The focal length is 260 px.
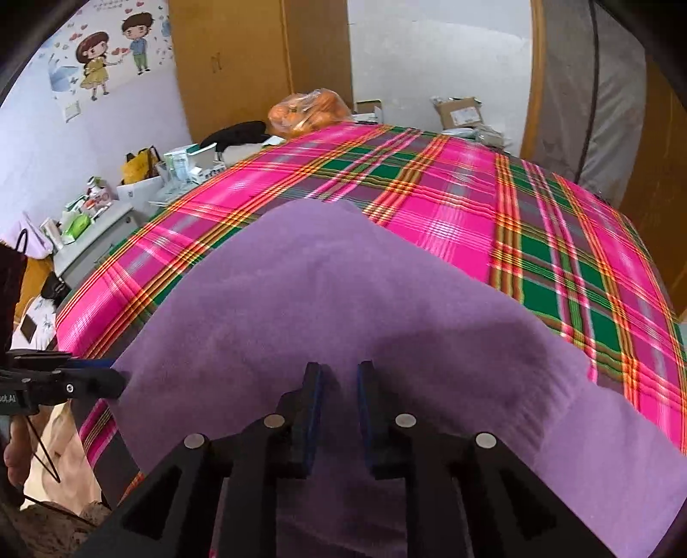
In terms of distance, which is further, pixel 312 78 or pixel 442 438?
pixel 312 78

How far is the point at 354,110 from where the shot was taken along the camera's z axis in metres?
1.206

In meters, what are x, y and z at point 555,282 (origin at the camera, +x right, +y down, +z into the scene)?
(0.189, -0.017, 0.174)

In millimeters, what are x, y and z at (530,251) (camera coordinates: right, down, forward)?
(182, -48, 201)

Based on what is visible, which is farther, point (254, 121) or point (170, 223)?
point (254, 121)

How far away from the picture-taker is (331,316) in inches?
5.22

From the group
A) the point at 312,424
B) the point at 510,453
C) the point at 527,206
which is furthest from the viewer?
the point at 527,206

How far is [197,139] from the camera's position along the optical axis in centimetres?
116.9

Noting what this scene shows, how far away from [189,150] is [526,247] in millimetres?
913

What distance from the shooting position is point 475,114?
0.852 metres

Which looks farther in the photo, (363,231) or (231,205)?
(231,205)

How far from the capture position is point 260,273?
153mm

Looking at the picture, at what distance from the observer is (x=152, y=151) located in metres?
0.844

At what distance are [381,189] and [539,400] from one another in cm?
26.7

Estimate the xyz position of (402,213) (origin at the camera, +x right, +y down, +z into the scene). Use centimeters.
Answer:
(6.0, -8.6, 24.3)

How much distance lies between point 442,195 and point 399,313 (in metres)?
0.216

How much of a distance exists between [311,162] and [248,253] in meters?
0.269

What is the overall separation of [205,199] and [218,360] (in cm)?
28.2

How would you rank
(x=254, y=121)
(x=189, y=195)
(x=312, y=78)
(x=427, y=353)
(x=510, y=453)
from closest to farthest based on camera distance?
(x=510, y=453) < (x=427, y=353) < (x=189, y=195) < (x=254, y=121) < (x=312, y=78)

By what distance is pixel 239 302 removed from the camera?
5.62 inches

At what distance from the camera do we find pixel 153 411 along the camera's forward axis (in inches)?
4.34

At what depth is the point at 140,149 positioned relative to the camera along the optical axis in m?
0.932

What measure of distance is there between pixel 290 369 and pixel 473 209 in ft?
0.826
